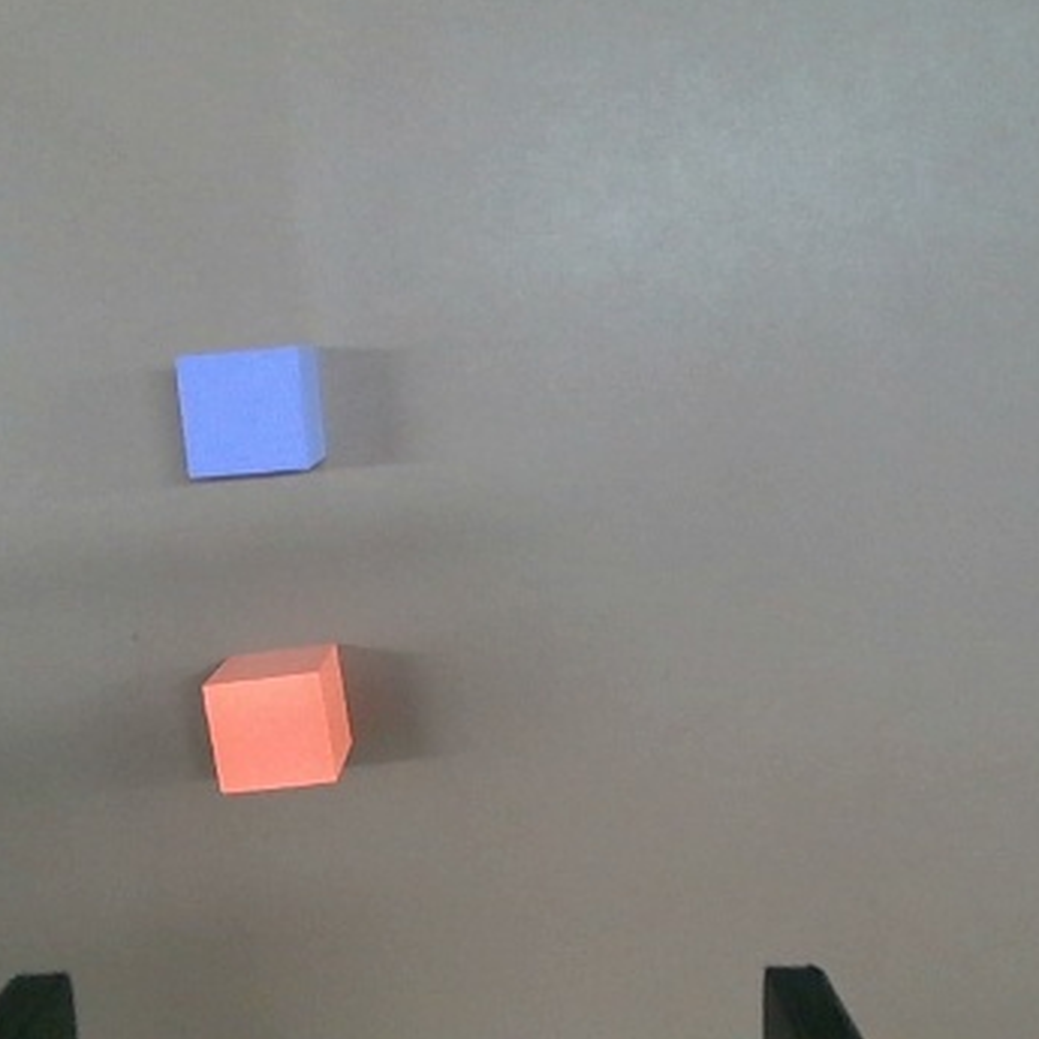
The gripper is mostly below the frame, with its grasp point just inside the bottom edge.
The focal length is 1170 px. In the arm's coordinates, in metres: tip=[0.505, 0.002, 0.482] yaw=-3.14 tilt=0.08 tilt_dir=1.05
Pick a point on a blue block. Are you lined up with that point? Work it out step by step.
Blue block: at (254, 408)
Where the gripper would land: (504, 511)
Error right in the image ≈ -0.121 m
Error up in the image ≈ 0.061 m
Image right, in the arm's axes = (cos(yaw), sin(yaw)) = (cos(-3.14), sin(-3.14)) = (-1.000, -0.002)
Image up, in the arm's axes = (-sin(yaw), cos(yaw)) = (0.002, -1.000)
Move = error right × image right + error up × image up = -0.121 × (-1.000, -0.002) + 0.061 × (0.002, -1.000) = (0.121, -0.061) m
Target = tip + move = (0.505, 0.002) + (0.121, -0.061) = (0.626, -0.059) m
Length of the move = √(0.121² + (-0.061)²) = 0.136 m
Lined up (within 0.02 m)? 0.136 ≥ 0.02, so no
